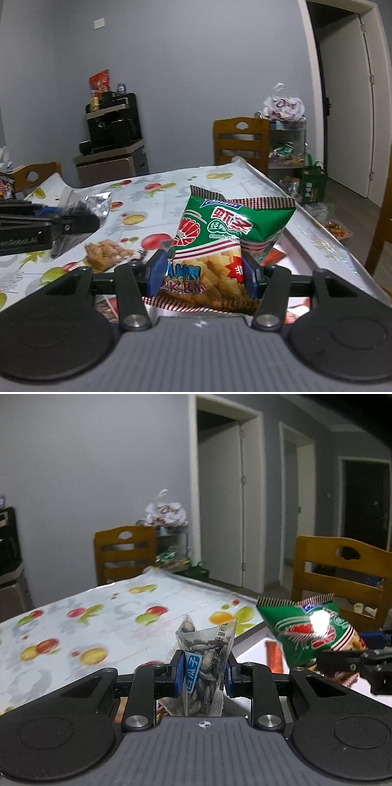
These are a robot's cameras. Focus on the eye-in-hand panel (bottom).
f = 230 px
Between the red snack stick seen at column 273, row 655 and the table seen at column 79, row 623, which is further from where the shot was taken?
The more distant is the table.
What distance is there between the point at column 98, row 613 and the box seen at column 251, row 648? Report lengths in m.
Approximately 0.394 metres.
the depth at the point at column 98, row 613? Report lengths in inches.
The camera is 21.6 inches from the point at column 98, row 613.
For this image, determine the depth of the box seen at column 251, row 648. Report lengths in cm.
Looks like 37.9 centimetres.
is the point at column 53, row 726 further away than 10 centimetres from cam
no
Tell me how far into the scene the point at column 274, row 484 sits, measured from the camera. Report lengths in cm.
Roughly 223.8 centimetres.
